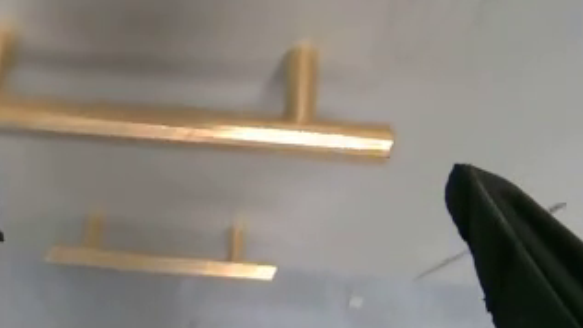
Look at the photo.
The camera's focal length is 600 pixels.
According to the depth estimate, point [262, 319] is 561 millimetres from the camera.
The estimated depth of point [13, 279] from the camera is 542 millimetres.
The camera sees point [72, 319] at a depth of 537 millimetres.
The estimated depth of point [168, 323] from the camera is 548 millimetres.
